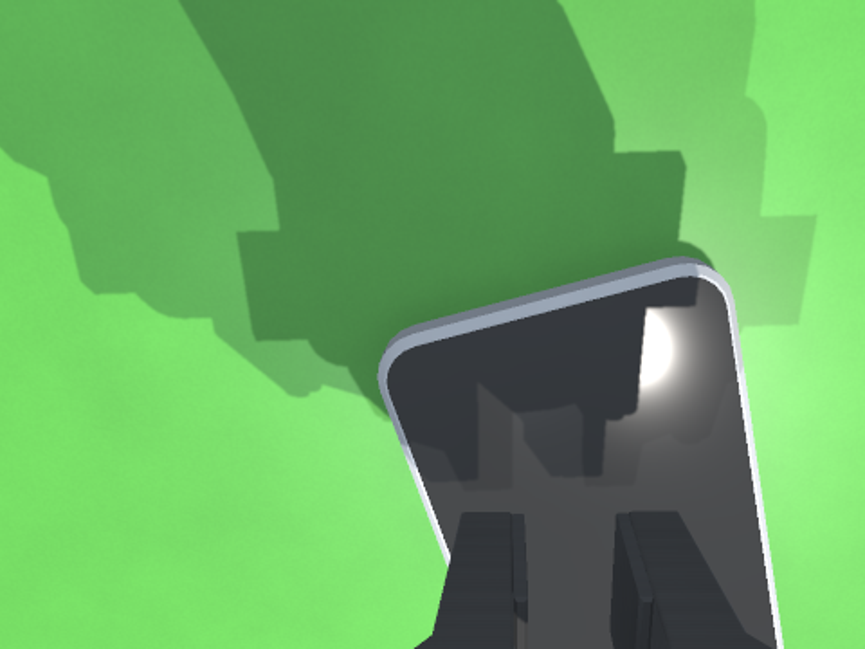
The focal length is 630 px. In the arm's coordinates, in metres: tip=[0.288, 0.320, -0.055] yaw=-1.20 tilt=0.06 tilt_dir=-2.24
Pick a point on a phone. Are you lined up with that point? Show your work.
Phone: pixel (590, 435)
Spot straight below the gripper: (551, 476)
Error right in the image: about 0.008 m
Error up in the image: about 0.010 m
Image right, in the arm's axes = (cos(yaw), sin(yaw)) = (cos(-1.20), sin(-1.20)) = (0.362, -0.932)
Image up, in the arm's axes = (-sin(yaw), cos(yaw)) = (0.932, 0.362)
Move = error right * image right + error up * image up = 0.008 * (0.362, -0.932) + 0.010 * (0.932, 0.362) = (0.012, -0.004) m
Goal = tip + move = (0.288, 0.320) + (0.012, -0.004) = (0.300, 0.316) m
Distance to move = sqrt(0.012^2 + (-0.004)^2) = 0.013 m
Lined up (within 0.02 m)? 0.013 < 0.02, so yes
